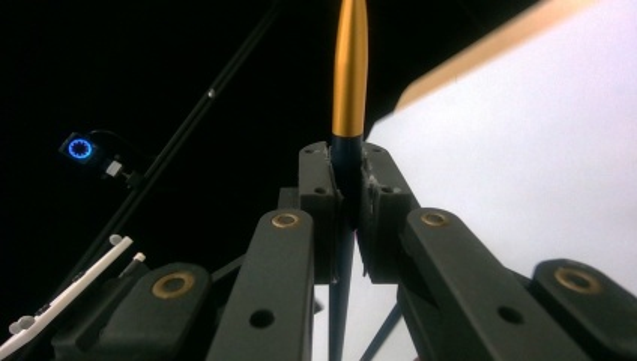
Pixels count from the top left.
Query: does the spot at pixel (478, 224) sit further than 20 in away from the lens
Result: no
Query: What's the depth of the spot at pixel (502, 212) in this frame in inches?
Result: 9.6 in
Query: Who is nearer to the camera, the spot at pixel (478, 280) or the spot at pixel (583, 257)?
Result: the spot at pixel (478, 280)
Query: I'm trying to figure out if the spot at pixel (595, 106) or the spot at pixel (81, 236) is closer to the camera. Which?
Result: the spot at pixel (595, 106)
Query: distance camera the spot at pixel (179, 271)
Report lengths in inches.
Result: 2.5 in
